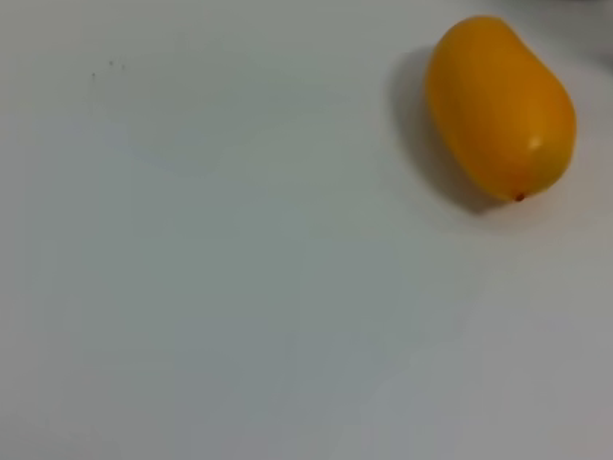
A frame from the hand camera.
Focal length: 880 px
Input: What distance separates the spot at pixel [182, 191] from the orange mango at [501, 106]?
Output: 6.6 in
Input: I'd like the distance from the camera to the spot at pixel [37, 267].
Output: 17.1 in
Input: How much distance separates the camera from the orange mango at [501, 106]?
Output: 17.3 in
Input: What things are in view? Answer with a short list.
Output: A yellow-orange mango-like fruit, and blurry dark shapes at the top right edge
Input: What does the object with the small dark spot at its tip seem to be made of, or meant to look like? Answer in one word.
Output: Fruit
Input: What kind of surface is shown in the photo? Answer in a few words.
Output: A plain, pale grey-white surface
